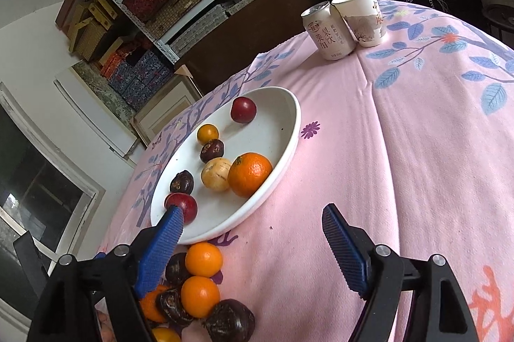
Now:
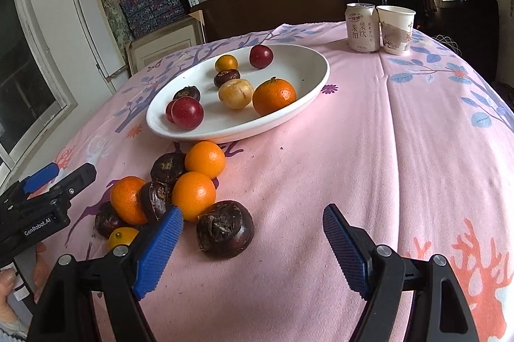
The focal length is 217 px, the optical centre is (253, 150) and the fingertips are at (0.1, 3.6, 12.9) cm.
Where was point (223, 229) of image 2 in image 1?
[221, 332]
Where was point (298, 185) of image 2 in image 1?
[290, 269]
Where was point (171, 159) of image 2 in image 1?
[177, 261]
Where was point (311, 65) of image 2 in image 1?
[285, 107]
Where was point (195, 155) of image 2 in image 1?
[191, 259]
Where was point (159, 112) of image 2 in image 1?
[161, 206]
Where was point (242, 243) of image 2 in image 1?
[241, 338]
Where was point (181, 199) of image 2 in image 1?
[188, 302]
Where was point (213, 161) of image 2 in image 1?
[208, 261]
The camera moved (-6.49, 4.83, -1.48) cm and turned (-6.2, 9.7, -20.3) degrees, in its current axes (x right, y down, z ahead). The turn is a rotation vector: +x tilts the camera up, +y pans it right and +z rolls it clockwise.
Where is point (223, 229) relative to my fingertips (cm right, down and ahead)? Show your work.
Same point in image 1: (221, 332)
Lens distortion: too large to triangulate
Depth by eye ~ 13.3 cm
Right of the camera ~ -1.9 cm
Down from the camera ~ 5.1 cm
From the fingertips = (right, down, depth) - fingertips = (-1.9, 5.1, 13.3) - (0.1, 3.6, 12.9) = (-2.0, 1.5, 0.4) cm
Between the fingers? maybe
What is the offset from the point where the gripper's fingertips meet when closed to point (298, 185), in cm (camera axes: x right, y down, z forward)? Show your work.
Same point in image 1: (290, 269)
Lens distortion: noticeable, but triangulation still works here
With the camera's turn undone = (290, 269) rotated by (6.2, -9.7, 20.3) degrees = (215, 239)
Parallax in x = 215 - 298 = -83 px
Pixels from centre = 215 - 253 = -38 px
Depth = (focal length * move right - pixels from centre * move ahead) / parallax = (217 * (-6.49) - (-38) * (-1.48)) / (-83) = (-1408.33 - 56.24) / (-83) = -1464.57 / (-83) = 17.6 cm
Right of the camera = (x - centre x) * depth / focal length = (298 - 253) * 17.6 / 217 = 3.6 cm
Down from the camera = (y - centre y) * depth / focal length = (185 - 150) * 17.6 / 217 = 2.8 cm
From the fingertips = (right, down, depth) - fingertips = (3.6, 2.8, 17.6) - (0.1, 3.6, 12.9) = (3.5, -0.8, 4.7) cm
Between the fingers? no
